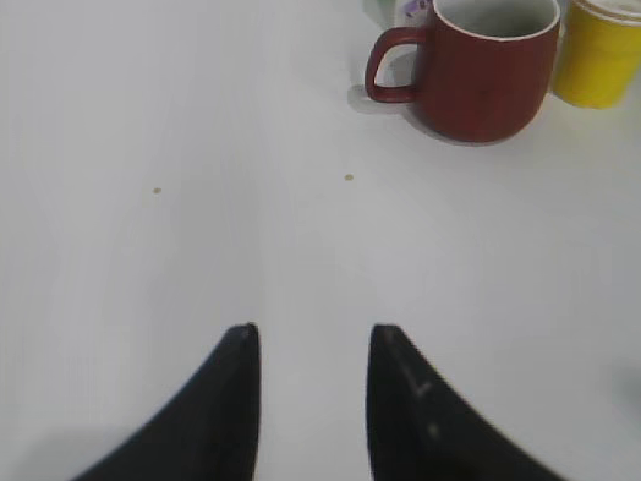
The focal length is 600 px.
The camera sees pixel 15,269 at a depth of 33.9 cm.
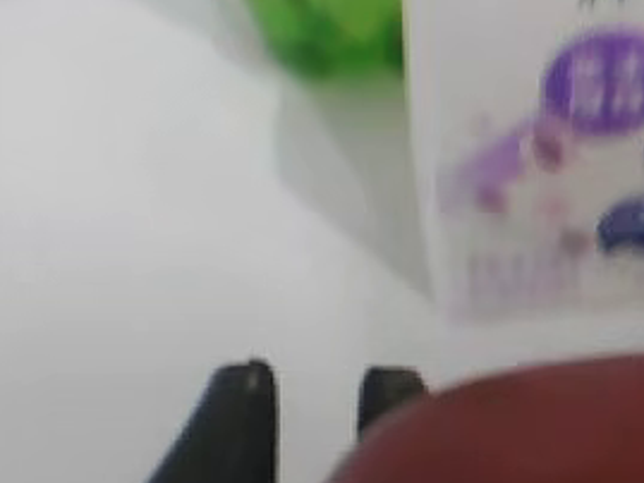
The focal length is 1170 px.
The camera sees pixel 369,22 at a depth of 27.1 cm.
